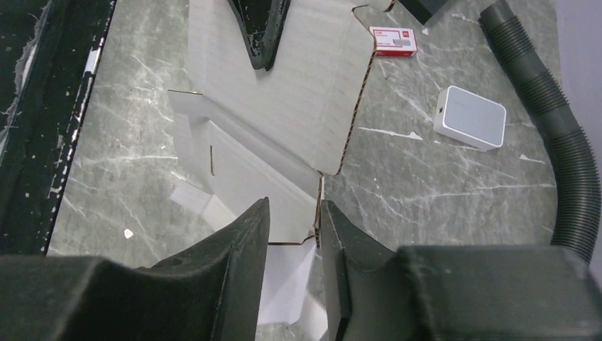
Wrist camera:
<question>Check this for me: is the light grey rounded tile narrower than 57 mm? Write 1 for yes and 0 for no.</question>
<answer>0</answer>
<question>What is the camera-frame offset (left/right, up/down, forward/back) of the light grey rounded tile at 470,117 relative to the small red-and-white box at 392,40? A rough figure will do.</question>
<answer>Right: 113 mm / down: 113 mm / back: 2 mm</answer>
